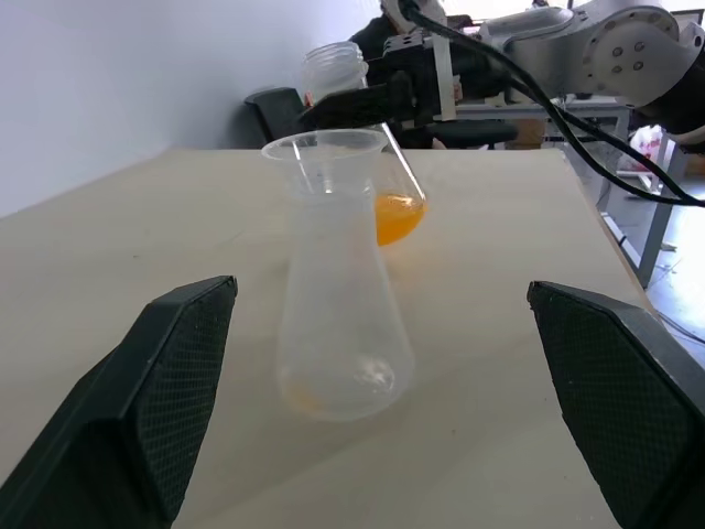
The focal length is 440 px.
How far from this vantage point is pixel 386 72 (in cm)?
28.5

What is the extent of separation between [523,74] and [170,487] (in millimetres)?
294

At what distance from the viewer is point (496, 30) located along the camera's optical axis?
0.282 meters

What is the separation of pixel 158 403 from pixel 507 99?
309 mm

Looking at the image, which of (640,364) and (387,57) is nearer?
(640,364)

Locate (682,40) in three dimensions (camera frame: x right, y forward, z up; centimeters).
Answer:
(20.8, 26.7, 14.2)

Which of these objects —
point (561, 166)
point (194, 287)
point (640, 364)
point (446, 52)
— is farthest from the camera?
point (561, 166)

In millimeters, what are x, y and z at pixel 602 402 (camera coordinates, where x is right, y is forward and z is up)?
(43, 73, -23)

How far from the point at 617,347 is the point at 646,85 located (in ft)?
0.944

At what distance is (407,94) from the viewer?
0.278 meters

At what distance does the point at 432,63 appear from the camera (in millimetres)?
274

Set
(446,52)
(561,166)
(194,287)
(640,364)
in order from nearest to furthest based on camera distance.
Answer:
(640,364) < (194,287) < (446,52) < (561,166)

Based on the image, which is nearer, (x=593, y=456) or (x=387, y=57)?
(x=593, y=456)

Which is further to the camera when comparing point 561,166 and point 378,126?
point 561,166

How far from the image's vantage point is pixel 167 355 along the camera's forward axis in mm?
66

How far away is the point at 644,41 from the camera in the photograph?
0.861 ft

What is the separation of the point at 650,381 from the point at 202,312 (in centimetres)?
7.4

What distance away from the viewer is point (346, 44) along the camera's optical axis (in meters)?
0.279

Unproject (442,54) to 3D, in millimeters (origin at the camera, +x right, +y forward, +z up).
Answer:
(57, 271, 134)

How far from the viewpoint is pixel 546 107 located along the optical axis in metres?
0.282

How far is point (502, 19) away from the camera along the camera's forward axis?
0.284 metres

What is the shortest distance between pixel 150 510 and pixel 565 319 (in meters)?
0.081

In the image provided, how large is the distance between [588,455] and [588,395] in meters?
0.011
